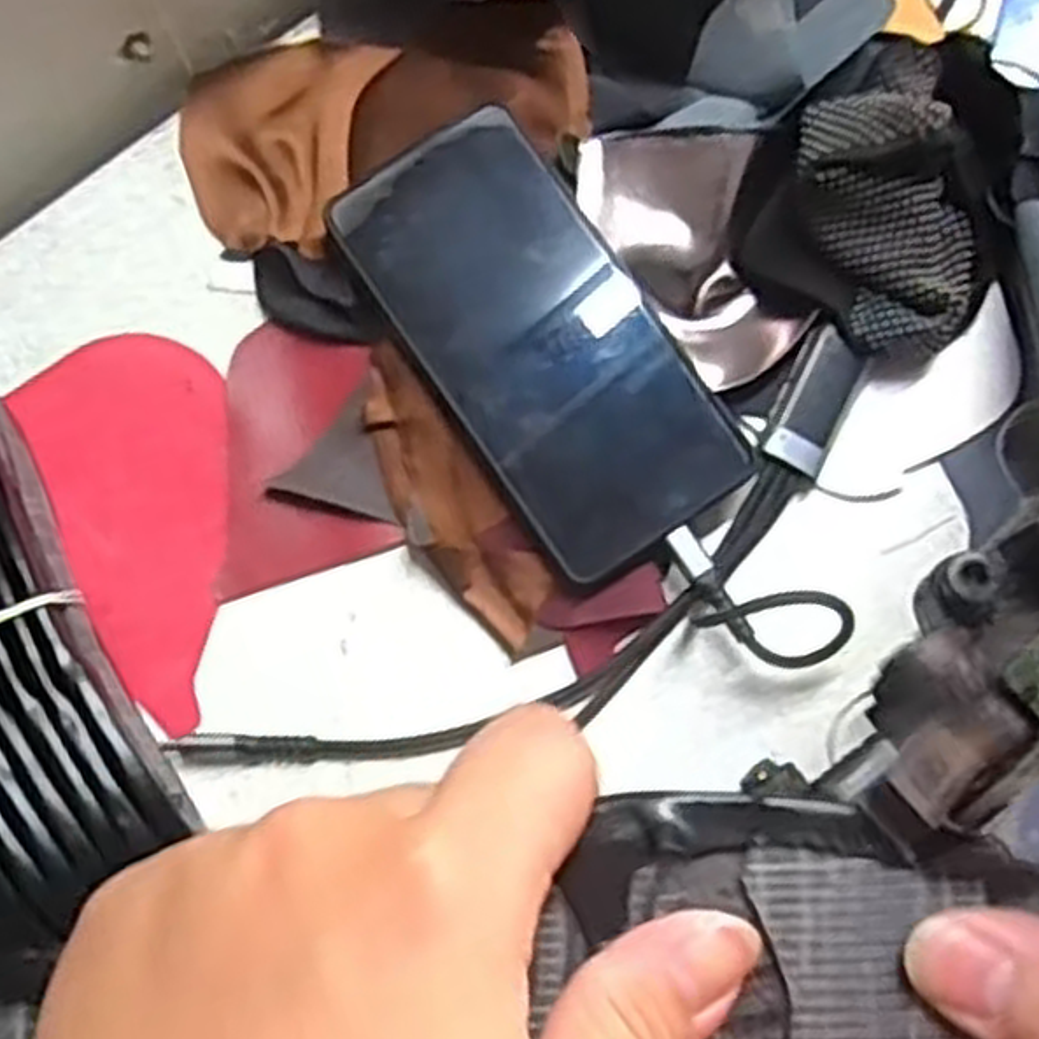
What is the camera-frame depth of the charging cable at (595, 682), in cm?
41.3
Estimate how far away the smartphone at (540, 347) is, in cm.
42.3
